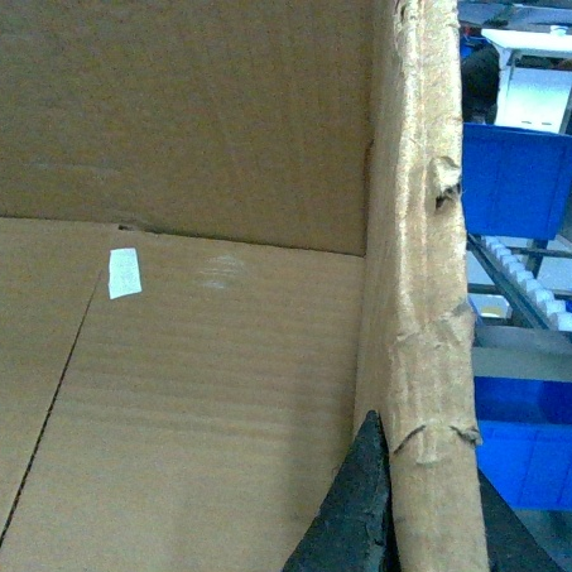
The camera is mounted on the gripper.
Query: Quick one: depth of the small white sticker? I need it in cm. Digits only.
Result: 29.0
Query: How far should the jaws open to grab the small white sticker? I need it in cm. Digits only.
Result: 1.8
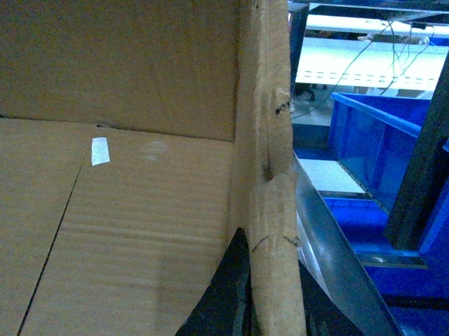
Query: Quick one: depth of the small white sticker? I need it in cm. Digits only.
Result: 27.9
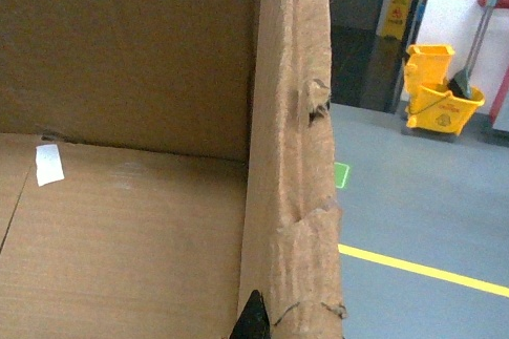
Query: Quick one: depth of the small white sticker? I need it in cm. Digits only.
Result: 28.7
